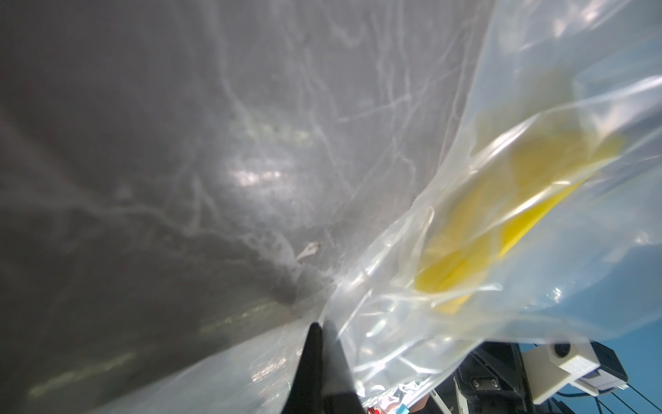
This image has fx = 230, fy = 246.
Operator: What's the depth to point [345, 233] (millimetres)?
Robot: 80 millimetres
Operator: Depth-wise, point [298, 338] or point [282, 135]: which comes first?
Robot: Point [282, 135]
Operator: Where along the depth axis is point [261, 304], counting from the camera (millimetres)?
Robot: 75 millimetres
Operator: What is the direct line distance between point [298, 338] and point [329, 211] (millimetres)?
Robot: 75 millimetres
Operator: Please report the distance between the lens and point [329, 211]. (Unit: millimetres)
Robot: 67 millimetres
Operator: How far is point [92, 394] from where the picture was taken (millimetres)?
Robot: 54 millimetres
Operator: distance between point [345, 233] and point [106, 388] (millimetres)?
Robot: 72 millimetres
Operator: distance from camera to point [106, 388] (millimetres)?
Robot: 56 millimetres
